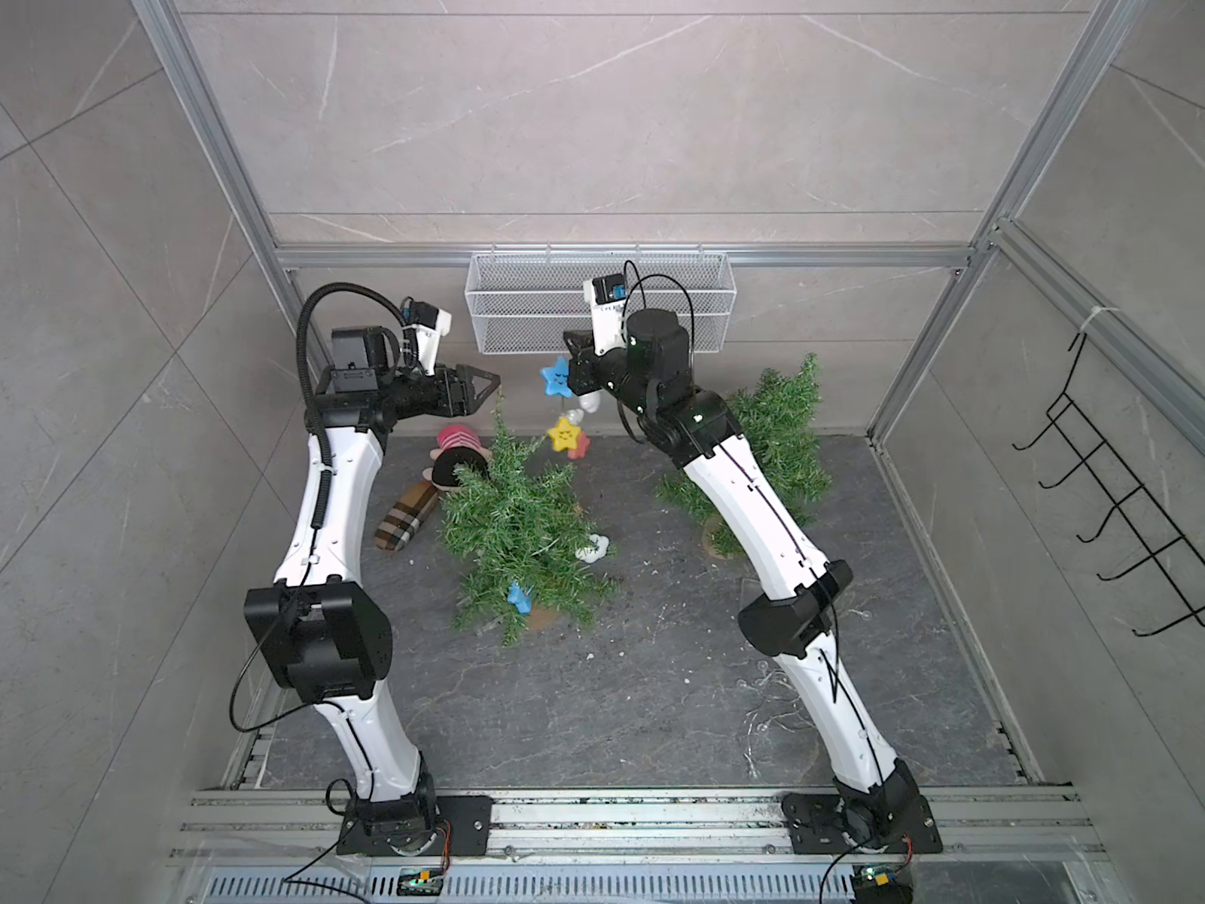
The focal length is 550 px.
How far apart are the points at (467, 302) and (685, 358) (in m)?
0.435
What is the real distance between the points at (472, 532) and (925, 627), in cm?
78.4
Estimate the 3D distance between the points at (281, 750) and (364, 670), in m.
0.452
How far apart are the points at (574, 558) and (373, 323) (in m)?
0.418
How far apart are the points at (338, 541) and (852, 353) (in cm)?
101.4
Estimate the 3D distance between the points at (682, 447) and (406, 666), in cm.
60.4
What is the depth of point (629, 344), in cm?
60.2
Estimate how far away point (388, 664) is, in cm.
54.2
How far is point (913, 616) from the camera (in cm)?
95.9
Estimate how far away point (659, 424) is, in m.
0.604
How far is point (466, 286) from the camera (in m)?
0.868
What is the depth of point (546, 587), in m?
0.766
